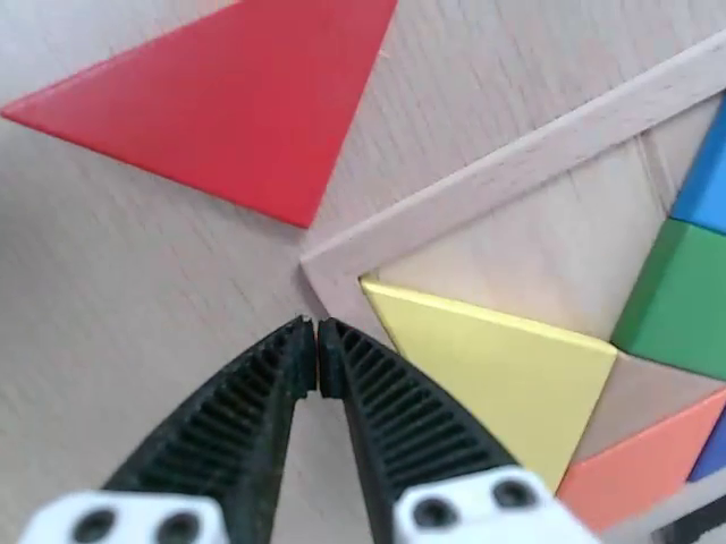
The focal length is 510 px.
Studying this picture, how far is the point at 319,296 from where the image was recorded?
0.125 metres

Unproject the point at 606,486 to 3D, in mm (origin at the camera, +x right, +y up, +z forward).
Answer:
(69, -62, 144)

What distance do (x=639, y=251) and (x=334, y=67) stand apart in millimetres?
87

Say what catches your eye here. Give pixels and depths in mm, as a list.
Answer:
- red triangle (227, 102): 113 mm
- yellow triangle (499, 363): 131 mm
- square wooden tray (488, 181): 122 mm

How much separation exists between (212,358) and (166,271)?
25 millimetres

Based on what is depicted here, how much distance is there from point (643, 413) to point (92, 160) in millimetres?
153

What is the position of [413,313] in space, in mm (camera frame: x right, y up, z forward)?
(14, -12, 126)

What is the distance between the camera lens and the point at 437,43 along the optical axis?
0.118m

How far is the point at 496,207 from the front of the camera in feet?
0.404

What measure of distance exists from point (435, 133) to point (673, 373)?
8.9cm

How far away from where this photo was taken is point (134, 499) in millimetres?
75

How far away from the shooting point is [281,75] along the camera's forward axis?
11.3cm

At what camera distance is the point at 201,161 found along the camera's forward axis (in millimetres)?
114

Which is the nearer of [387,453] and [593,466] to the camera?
[387,453]

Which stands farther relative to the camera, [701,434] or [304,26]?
[701,434]

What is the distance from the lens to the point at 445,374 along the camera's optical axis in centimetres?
13.1

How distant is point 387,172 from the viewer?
4.83 inches

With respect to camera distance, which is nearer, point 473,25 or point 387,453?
point 387,453
